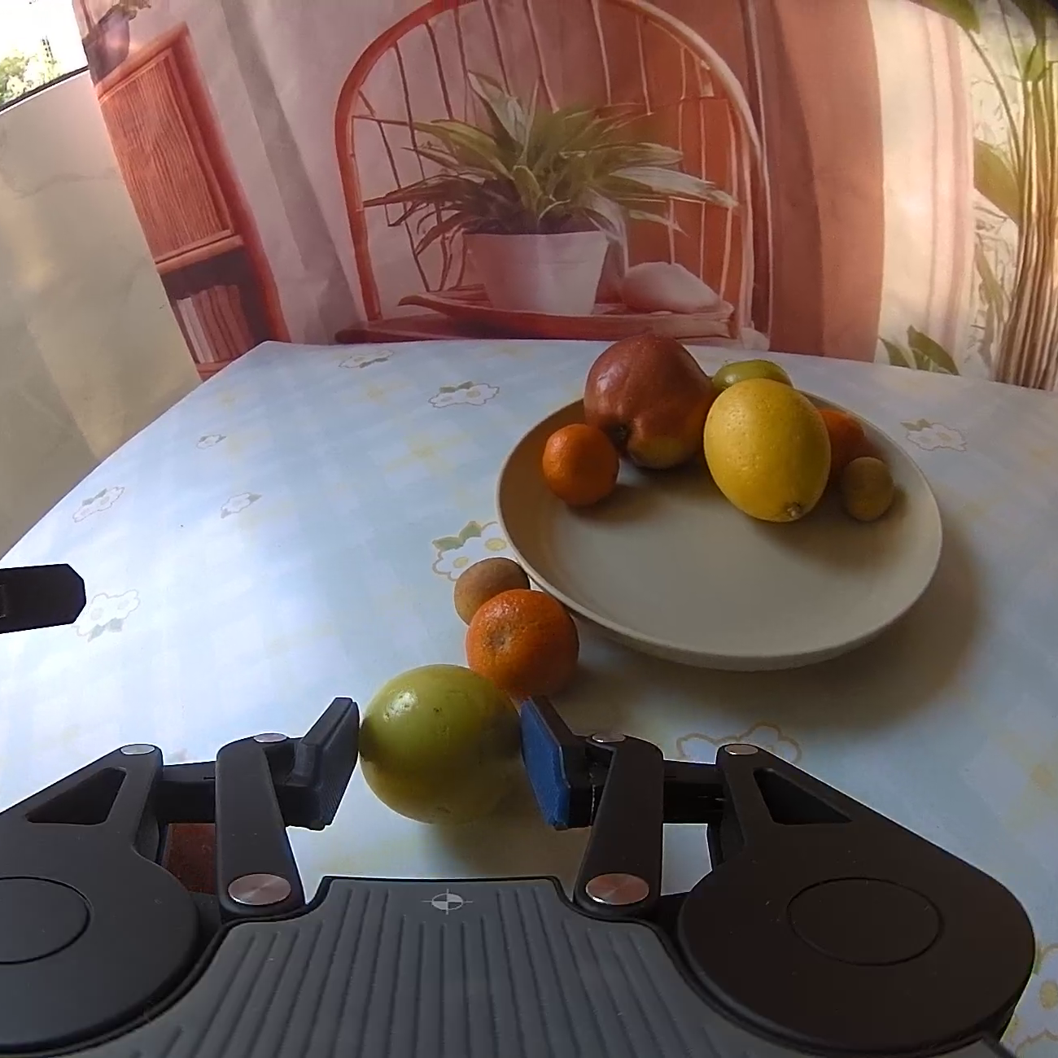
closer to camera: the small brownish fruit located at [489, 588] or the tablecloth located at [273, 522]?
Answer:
the small brownish fruit
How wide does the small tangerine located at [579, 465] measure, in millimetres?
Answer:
35 millimetres
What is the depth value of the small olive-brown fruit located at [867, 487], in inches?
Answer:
8.4 inches
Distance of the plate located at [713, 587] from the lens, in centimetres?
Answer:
21.9 centimetres
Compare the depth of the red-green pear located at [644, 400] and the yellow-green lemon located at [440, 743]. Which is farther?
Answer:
the red-green pear
